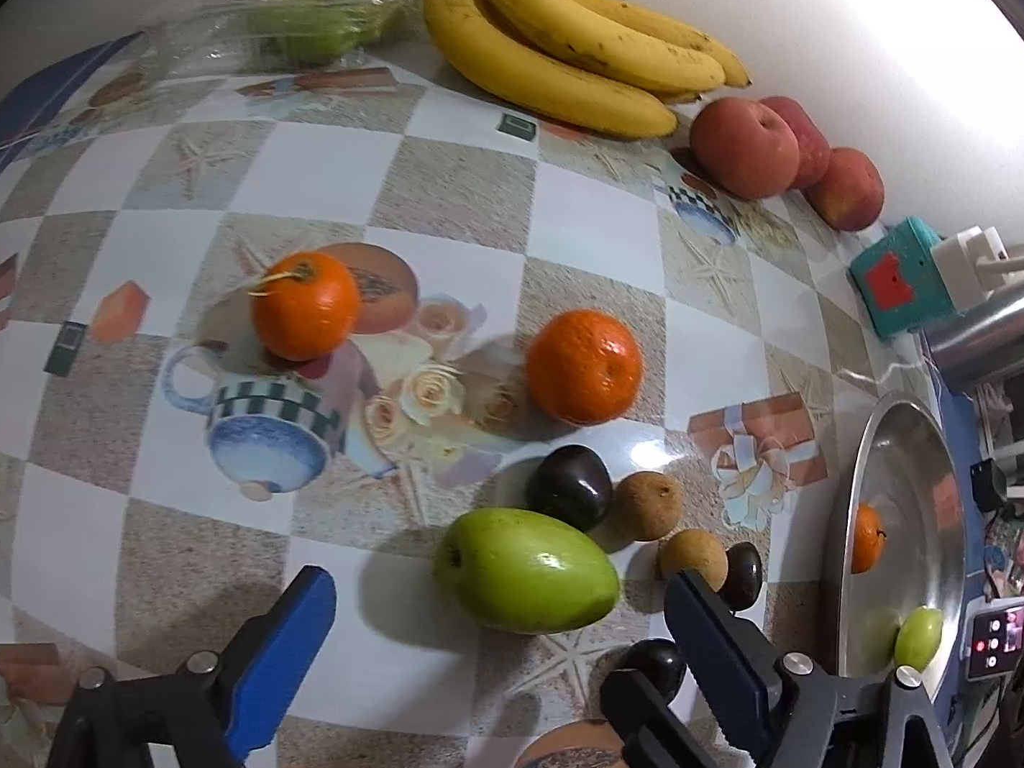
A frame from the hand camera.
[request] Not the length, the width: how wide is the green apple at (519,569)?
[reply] About 1.3 inches across.
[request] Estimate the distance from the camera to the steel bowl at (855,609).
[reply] About 7.3 inches.
